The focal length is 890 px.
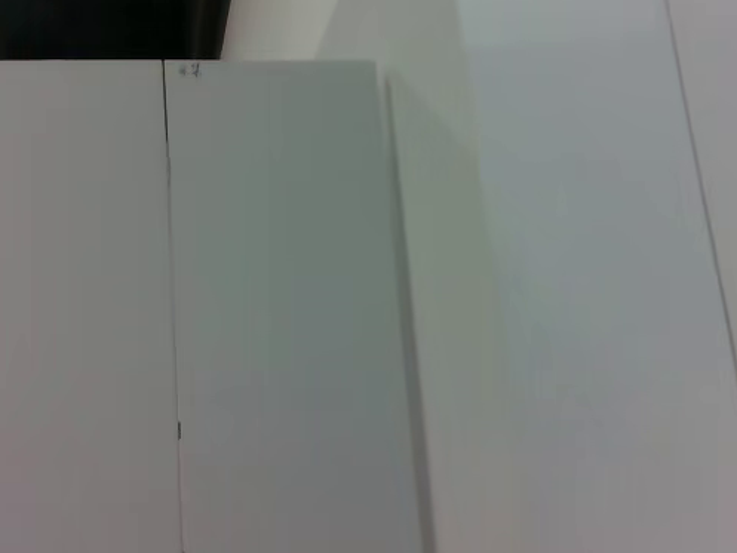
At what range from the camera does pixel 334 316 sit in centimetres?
137.3

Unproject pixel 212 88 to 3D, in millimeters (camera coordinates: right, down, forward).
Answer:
(-243, -294, 1406)

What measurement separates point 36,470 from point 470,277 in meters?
0.717

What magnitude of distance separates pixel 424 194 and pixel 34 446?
68.0 cm

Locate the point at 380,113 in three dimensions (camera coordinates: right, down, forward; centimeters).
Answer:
(1.9, -25.5, 139.7)

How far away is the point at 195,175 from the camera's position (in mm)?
1393

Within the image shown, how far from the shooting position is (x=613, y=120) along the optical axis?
75.4cm

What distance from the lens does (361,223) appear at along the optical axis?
139.2 centimetres

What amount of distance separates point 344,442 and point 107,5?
2.006 meters

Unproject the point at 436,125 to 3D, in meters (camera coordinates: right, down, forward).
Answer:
(0.087, -0.192, 1.132)

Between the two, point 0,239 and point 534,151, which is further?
point 0,239

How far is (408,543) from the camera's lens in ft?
4.381

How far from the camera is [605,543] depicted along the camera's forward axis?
32.48 inches

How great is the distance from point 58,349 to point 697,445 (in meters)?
0.977

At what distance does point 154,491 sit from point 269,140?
553 mm

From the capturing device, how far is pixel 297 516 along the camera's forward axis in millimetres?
1338

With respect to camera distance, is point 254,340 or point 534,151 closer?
point 534,151

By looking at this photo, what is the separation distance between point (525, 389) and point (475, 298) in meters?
0.152

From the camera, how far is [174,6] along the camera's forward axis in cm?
283.8

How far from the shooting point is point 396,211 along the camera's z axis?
1.382m

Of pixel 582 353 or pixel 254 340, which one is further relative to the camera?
pixel 254 340
